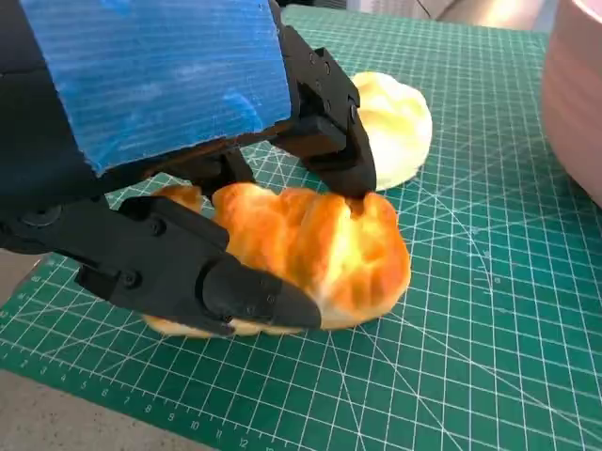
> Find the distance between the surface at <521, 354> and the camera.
15.0 cm
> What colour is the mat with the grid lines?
The mat is green with white lines.
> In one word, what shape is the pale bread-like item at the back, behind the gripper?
Round
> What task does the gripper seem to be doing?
Grasping a piece of bread
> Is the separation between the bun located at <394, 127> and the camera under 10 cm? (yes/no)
no
